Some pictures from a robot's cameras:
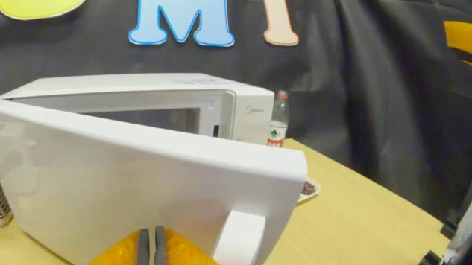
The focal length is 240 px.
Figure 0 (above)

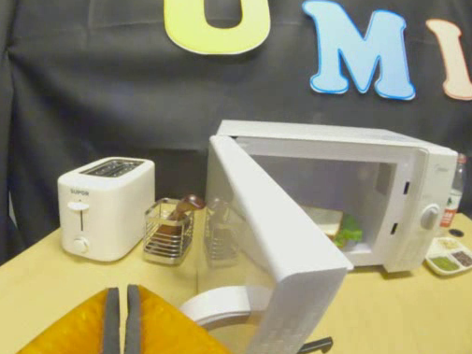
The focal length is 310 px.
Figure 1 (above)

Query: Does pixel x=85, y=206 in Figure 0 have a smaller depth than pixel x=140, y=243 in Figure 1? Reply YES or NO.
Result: YES
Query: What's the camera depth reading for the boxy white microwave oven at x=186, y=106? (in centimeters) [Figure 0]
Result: 32.4 cm
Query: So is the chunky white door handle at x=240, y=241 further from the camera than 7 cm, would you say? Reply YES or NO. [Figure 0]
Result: YES
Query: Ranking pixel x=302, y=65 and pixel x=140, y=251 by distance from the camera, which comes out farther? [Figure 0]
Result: pixel x=302, y=65
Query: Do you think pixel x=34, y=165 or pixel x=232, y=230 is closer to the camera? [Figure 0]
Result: pixel x=232, y=230
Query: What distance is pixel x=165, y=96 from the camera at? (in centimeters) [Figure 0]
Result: 30.4 cm
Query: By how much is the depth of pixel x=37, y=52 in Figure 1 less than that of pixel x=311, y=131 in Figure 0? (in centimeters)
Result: 37.6 cm
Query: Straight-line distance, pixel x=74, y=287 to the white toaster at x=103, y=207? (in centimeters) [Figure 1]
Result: 16.5 cm
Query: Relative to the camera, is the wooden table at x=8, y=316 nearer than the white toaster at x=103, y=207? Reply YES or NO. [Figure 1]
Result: YES
